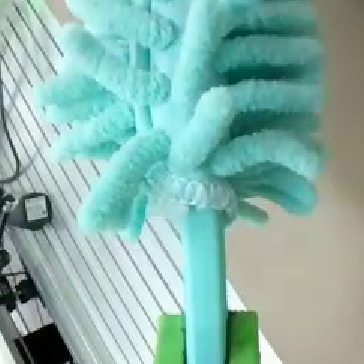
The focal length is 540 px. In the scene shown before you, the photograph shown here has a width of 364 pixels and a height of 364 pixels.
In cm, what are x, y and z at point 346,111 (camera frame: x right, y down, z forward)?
(7.5, -3.3, 23.9)

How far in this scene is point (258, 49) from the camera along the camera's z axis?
0.386ft

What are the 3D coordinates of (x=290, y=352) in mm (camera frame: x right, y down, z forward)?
(60, 94, 286)

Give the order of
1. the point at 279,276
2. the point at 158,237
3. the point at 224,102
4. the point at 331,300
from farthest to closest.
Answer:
the point at 158,237
the point at 279,276
the point at 331,300
the point at 224,102

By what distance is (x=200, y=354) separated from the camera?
0.399 ft

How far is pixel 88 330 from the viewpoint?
28.93 inches

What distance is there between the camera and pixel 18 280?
33.24 inches

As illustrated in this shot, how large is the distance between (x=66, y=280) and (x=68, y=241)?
62 millimetres

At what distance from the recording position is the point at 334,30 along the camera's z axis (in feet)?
0.779

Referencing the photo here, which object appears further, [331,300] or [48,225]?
[48,225]

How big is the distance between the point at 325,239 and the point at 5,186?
69.6 cm

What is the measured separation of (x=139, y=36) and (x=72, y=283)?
26.36 inches

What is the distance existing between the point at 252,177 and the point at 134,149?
2.8 centimetres

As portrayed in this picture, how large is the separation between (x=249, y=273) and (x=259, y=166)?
7.39 inches

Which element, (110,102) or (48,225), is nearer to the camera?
(110,102)

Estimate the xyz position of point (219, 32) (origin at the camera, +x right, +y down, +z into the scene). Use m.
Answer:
(0.008, -0.032, 0.113)

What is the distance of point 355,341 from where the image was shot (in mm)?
251

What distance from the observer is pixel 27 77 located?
0.752 metres

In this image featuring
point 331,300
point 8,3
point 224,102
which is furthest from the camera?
point 8,3

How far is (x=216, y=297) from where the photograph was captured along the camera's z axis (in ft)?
0.399

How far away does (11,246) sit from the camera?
0.869m

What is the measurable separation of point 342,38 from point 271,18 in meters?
0.131

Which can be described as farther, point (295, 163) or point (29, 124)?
point (29, 124)
